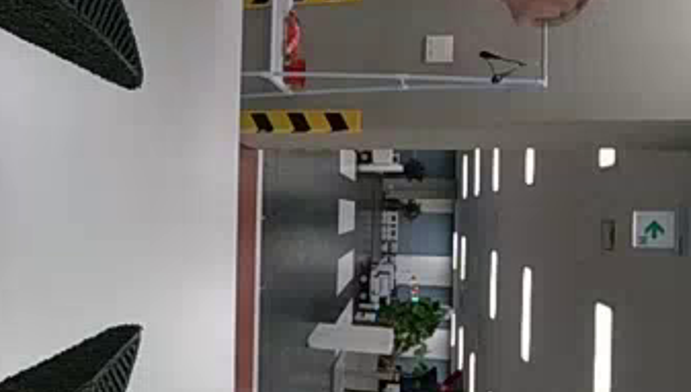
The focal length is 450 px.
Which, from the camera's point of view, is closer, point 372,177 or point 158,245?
point 158,245

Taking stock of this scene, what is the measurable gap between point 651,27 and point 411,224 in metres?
9.98

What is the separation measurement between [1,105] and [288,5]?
1.92m

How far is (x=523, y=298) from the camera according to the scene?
6.41 metres

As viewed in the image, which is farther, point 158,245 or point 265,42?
point 265,42

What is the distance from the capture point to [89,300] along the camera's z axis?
12.83 inches

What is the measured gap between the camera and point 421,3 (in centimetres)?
212.5

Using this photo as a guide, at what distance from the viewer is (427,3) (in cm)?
212.0

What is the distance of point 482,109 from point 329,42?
79.7 cm

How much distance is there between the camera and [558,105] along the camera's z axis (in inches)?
78.99

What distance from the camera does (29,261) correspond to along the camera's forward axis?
27.3 cm

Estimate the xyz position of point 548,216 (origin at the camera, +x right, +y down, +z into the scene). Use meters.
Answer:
(2.452, 0.252, 5.497)

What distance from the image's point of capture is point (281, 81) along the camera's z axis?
1.94 metres

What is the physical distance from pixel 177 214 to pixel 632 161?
12.467 feet

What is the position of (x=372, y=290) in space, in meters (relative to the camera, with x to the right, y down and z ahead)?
(0.559, 2.028, 9.538)

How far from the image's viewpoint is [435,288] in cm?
1161.4

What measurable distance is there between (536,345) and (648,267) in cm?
308.6

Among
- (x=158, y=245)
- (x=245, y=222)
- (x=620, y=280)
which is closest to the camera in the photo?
(x=158, y=245)

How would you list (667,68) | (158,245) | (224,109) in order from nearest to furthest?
(158,245) < (224,109) < (667,68)

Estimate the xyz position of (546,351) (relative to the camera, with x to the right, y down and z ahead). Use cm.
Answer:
(241.0, 188.0, 540.6)

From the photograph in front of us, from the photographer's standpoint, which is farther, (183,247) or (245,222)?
(245,222)

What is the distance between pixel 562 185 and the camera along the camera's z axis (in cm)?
502.6

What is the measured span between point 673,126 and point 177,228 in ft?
7.50
